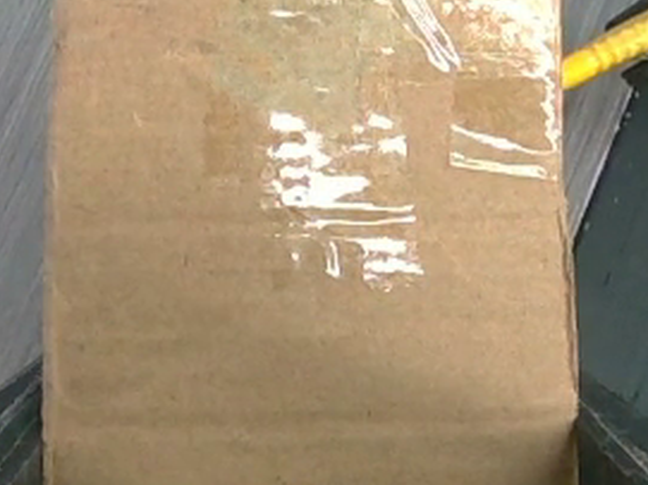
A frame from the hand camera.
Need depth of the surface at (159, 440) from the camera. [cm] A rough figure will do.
about 10 centimetres
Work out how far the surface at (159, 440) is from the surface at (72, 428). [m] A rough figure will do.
about 0.01 metres
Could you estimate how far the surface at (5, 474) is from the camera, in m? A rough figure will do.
about 0.10 metres
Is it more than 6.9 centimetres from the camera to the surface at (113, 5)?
yes
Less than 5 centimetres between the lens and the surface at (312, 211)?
no
